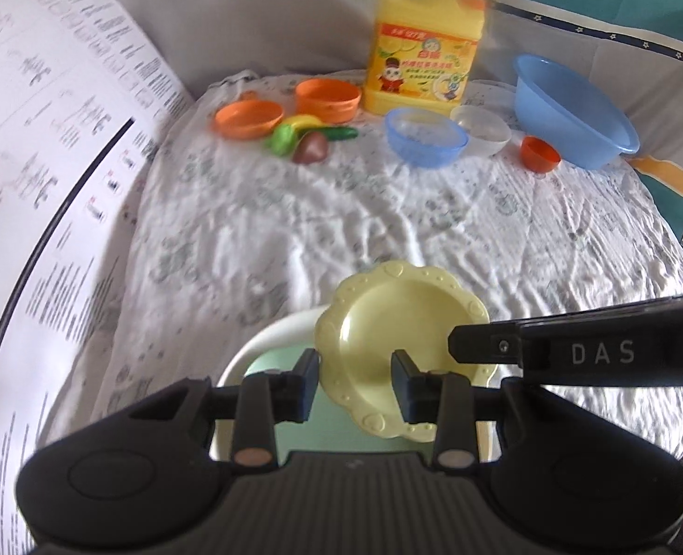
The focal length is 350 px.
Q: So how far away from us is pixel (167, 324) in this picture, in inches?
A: 10.3in
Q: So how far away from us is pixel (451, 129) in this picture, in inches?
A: 16.1in
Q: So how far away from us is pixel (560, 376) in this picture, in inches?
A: 3.1in
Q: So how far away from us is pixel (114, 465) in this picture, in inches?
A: 2.0in
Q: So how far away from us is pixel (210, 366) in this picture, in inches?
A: 9.6in
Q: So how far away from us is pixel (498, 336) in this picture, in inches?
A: 4.7in
